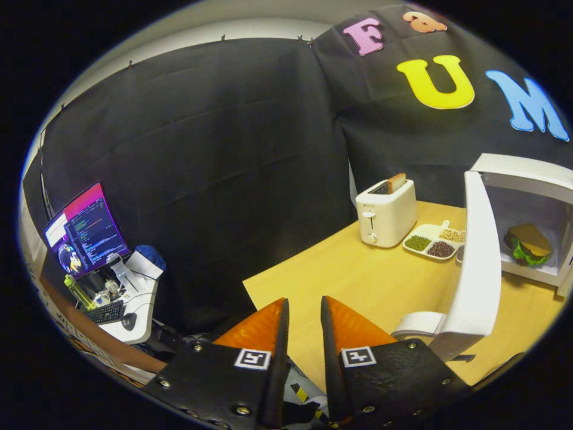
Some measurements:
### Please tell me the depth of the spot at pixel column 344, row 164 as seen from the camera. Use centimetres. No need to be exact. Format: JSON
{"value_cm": 92}

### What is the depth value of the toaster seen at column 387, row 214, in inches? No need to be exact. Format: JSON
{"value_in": 17}

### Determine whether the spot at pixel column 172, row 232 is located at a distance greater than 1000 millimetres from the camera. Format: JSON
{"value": false}

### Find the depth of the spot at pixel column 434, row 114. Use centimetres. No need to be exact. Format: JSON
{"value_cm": 49}

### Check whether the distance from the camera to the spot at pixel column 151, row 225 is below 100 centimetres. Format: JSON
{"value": true}

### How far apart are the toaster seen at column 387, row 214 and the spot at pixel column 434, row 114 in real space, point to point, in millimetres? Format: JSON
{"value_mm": 546}

